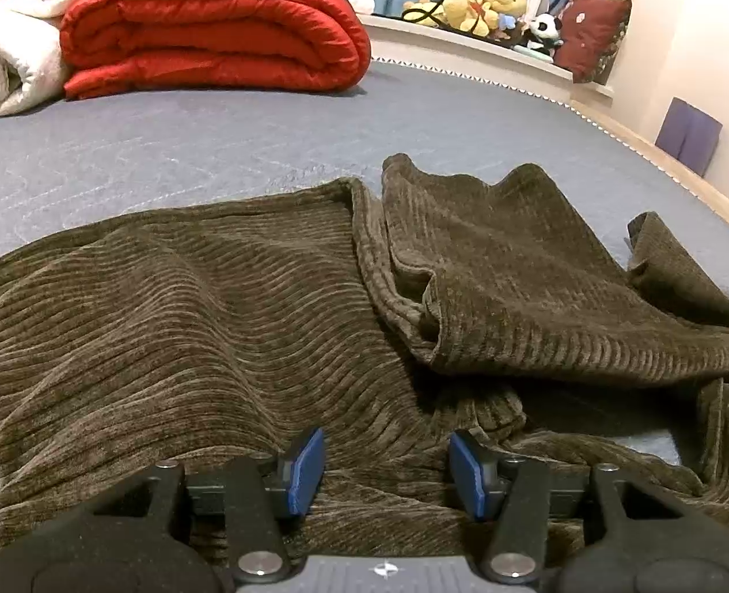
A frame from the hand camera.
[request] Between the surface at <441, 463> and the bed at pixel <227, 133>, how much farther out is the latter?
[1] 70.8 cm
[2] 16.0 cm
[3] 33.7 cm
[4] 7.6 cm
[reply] 3
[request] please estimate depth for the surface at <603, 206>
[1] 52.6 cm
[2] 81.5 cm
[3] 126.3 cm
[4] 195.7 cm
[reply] 1
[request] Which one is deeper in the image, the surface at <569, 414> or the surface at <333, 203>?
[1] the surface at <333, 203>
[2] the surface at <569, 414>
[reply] 1
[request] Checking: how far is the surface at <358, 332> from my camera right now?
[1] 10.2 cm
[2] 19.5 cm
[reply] 2
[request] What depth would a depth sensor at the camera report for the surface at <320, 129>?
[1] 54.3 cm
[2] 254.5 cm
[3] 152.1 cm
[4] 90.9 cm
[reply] 1
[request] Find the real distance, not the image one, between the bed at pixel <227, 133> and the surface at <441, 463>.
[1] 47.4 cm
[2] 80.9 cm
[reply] 1
